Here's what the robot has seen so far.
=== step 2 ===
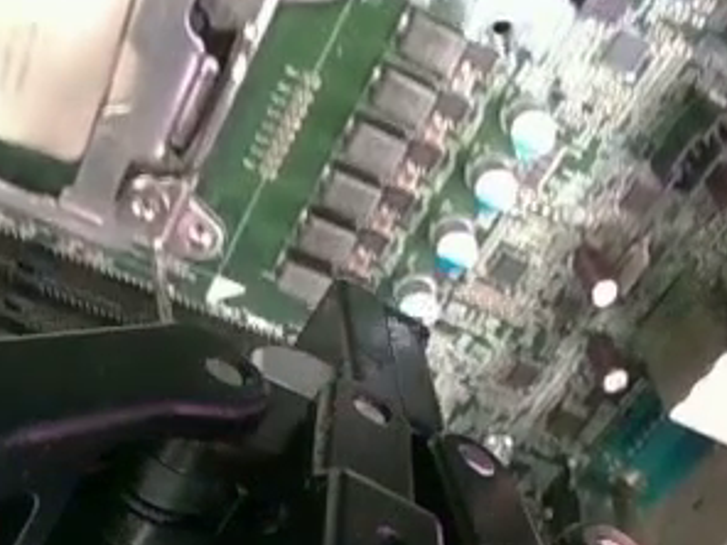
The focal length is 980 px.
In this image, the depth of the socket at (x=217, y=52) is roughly 17 cm.
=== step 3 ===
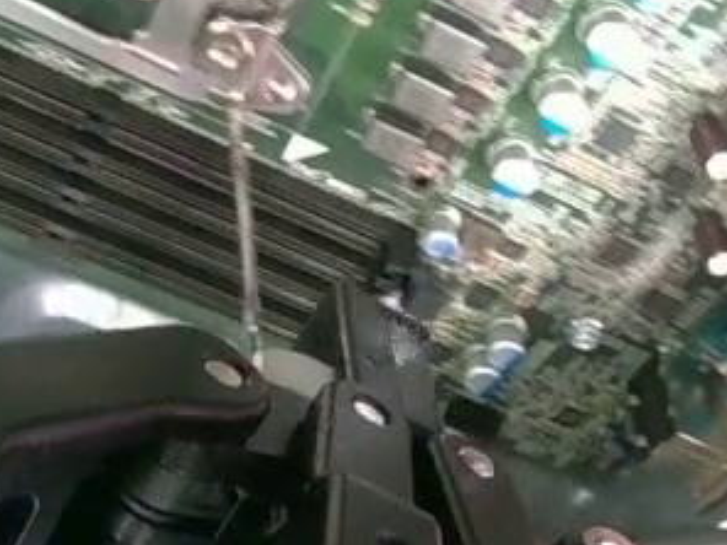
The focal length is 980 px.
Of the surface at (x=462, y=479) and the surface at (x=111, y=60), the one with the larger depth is the surface at (x=111, y=60).
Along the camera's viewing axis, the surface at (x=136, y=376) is 10 cm out.
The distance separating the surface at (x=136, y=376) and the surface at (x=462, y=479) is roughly 4 cm.
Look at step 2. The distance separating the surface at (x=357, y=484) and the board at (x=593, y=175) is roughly 11 cm.
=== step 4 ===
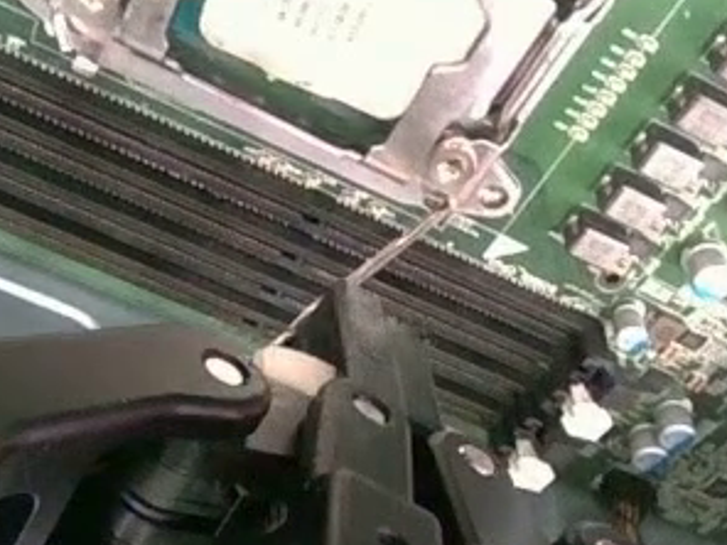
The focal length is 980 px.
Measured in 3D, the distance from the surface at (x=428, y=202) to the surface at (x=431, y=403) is 6 cm.
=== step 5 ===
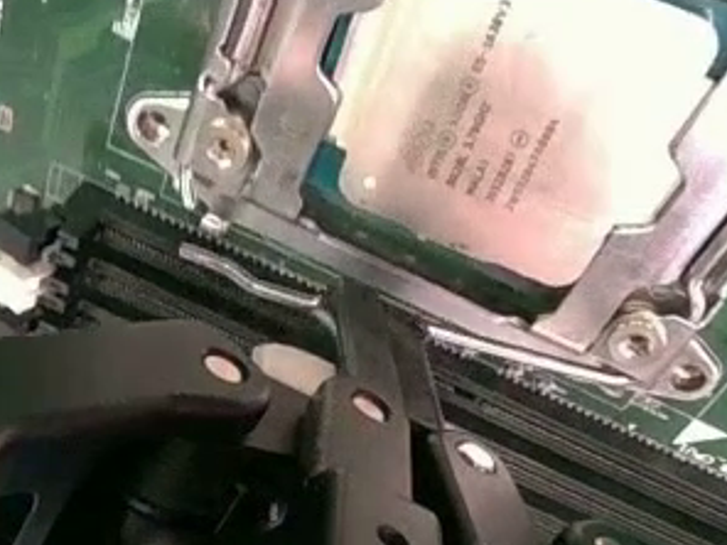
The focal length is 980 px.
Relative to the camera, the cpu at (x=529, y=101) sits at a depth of 13 cm.
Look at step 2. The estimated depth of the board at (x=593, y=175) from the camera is 19 cm.
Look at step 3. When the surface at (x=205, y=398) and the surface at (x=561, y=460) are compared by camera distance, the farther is the surface at (x=561, y=460).
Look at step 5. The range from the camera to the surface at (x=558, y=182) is 14 cm.
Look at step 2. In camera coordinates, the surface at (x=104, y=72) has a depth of 17 cm.
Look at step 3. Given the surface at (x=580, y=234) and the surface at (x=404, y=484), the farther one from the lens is the surface at (x=580, y=234).
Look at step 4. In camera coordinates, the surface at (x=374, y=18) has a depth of 17 cm.
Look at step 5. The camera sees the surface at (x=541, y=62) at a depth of 13 cm.
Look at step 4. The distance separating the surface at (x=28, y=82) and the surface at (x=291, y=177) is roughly 5 cm.
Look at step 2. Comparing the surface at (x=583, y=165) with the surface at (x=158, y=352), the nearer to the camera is the surface at (x=158, y=352).
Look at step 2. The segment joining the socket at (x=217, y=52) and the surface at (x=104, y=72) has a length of 2 cm.
